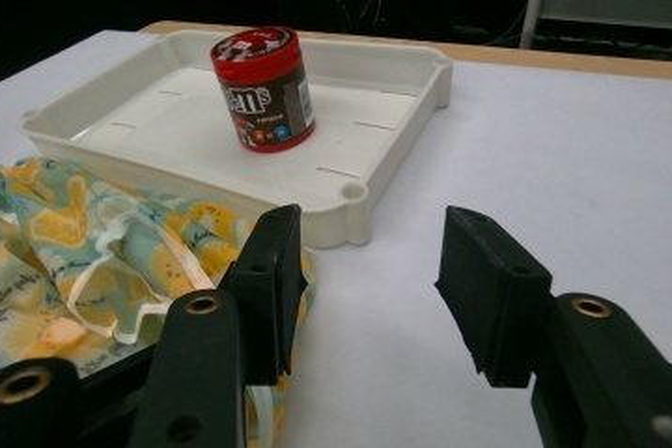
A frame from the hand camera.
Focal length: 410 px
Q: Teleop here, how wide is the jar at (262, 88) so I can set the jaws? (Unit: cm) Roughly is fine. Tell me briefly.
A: The width of the jar at (262, 88) is 6 centimeters.
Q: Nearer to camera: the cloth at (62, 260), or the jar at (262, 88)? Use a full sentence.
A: Comparing the cloth at (62, 260) with the jar at (262, 88), the nearer to the camera is the cloth.
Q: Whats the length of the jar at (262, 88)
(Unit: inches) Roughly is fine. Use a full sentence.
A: The overall length of the jar at (262, 88) works out to 4 inches.
